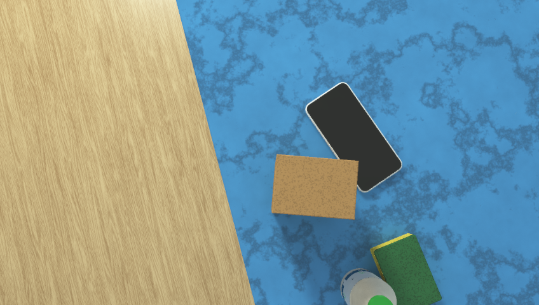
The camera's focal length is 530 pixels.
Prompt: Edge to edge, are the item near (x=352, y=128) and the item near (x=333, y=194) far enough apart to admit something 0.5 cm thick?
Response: Yep.

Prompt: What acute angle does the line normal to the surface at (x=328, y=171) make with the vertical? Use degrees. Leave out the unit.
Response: 0

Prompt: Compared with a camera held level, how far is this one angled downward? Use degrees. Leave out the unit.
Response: 85

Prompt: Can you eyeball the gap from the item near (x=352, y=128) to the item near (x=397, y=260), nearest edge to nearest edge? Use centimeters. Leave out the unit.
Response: 8.0

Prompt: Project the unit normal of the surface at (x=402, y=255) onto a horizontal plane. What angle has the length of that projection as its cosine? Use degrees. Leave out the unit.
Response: 90

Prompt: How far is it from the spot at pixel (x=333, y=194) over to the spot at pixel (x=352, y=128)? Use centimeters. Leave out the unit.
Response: 21.6

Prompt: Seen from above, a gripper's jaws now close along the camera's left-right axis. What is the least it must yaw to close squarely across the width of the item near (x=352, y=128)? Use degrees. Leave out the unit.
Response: 35

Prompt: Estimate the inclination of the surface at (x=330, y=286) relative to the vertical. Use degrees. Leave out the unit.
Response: 90

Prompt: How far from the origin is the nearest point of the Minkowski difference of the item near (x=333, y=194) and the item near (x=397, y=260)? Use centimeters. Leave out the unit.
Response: 7.3

